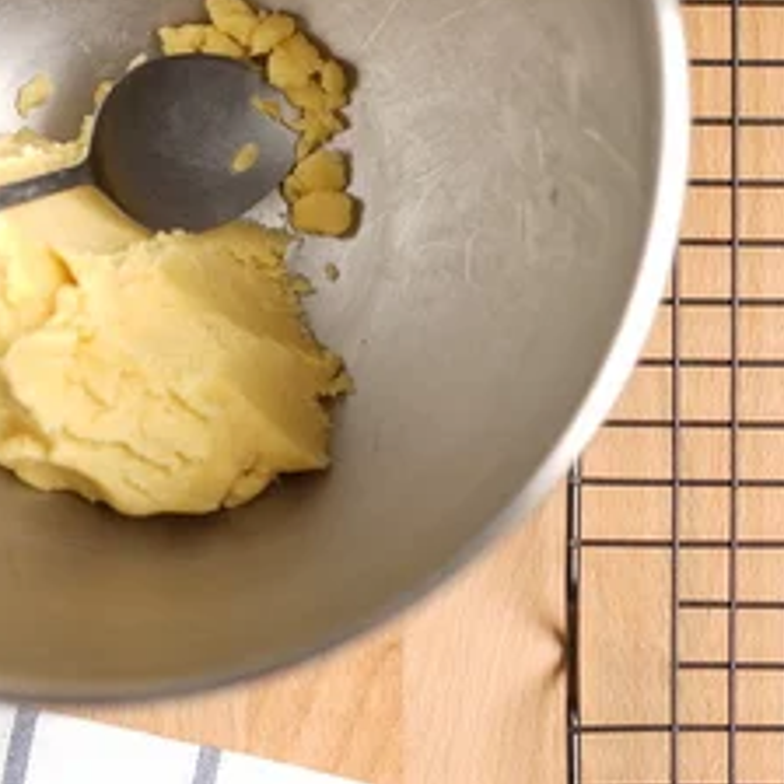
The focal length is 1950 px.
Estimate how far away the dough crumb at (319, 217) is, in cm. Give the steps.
Edges: (286, 214), (360, 216)
Physical span ≈ 2.6 cm
Span in the image = √((360 − 286)² + (216 − 214)²) = 74 px
Distance = focal length × physical span ÷ span in the image = 1950 × 2.6 ÷ 74 = 68.5 cm
